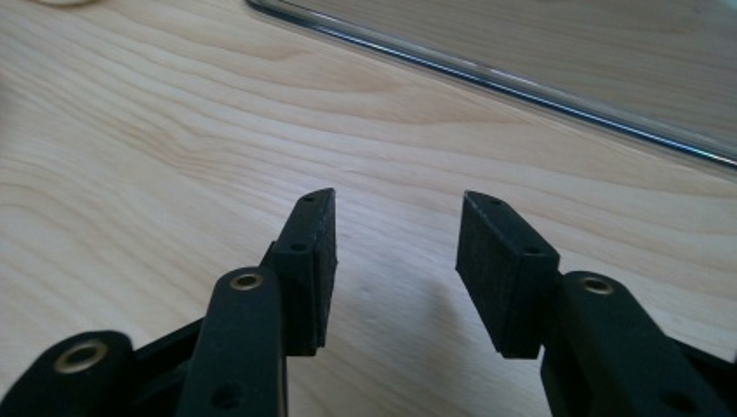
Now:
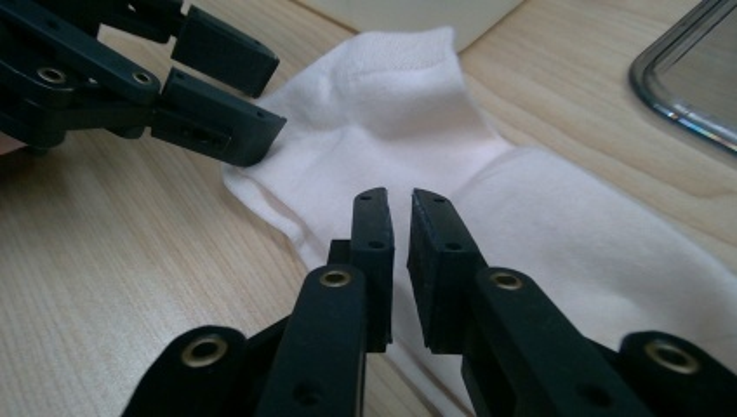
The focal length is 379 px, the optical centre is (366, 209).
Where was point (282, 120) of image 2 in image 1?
out of view
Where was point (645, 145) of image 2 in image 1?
[245, 32]
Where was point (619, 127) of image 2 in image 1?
[228, 24]
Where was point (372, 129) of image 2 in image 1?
out of view
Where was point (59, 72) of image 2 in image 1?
moved
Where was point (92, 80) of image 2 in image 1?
moved
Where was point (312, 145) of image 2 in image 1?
out of view
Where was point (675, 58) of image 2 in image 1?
out of view
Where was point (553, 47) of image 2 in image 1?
out of view
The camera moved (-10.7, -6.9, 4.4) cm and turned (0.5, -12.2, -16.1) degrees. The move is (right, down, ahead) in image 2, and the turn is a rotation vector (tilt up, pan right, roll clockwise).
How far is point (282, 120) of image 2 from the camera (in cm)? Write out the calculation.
Match in image 1: out of view, so can't triangulate
Estimated depth ≈ 13.6 cm
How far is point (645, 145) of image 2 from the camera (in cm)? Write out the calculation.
Match in image 1: (245, 32)
Lens distortion: small
Without the rotation = (245, 32) rotated by (-0.5, 12.2, 16.1) degrees = (379, 27)
Shift in x = 379 − 645 = -266 px
Pixels from centre = 379 − 366 = 13 px
Depth = (focal length × move right − pixels from centre × move ahead) / shift = (379 × (-10.7) − 13 × 4.4) / (-266) = (-4055.3 − 57.2) / (-266) = -4112.5 / (-266) = 15.5 cm
